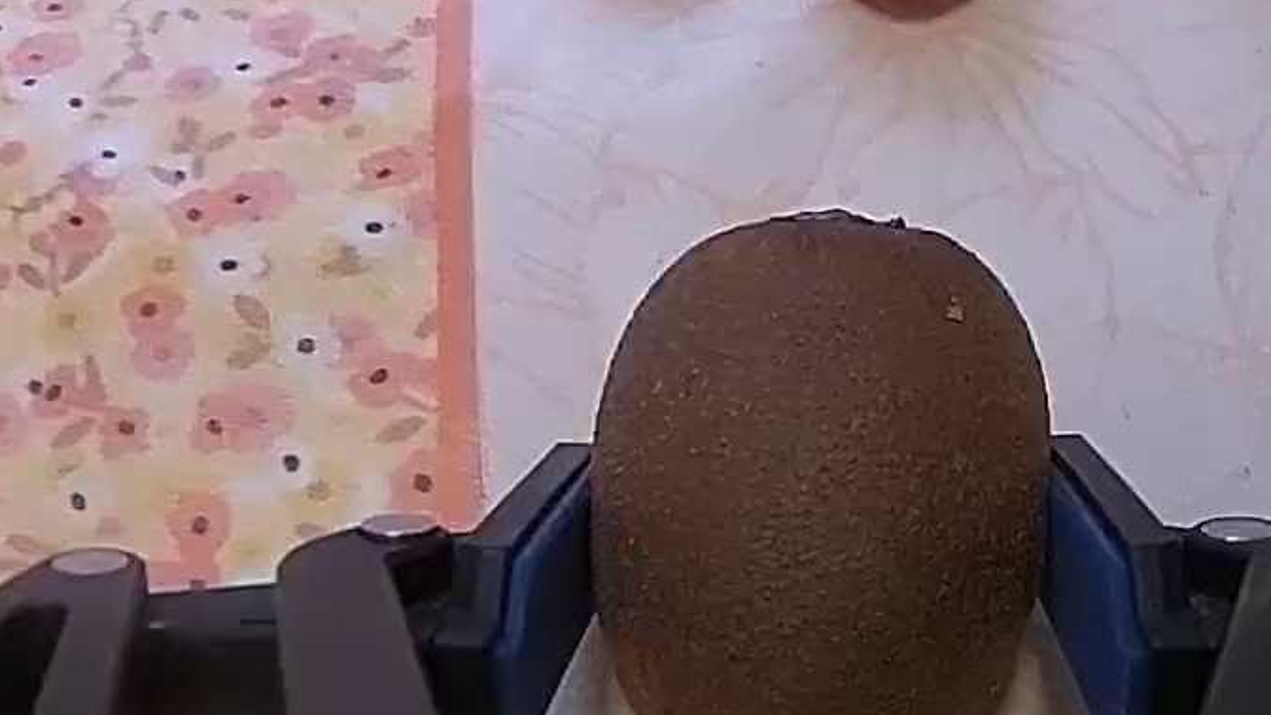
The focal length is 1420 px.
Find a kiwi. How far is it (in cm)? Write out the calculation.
Position in the image: (821, 526)
Edge pixels: (594, 502), (1042, 540)
Apparent span = √((1042 − 594)² + (540 − 502)²) = 450 px
True span ≈ 4.3 cm
Distance = focal length × true span ÷ apparent span = 1420 × 4.3 ÷ 450 = 13.6 cm
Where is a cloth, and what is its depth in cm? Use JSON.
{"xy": [1226, 207], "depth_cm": 19.7}
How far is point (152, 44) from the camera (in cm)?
20.6
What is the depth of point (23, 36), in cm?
20.5
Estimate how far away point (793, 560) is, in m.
0.123
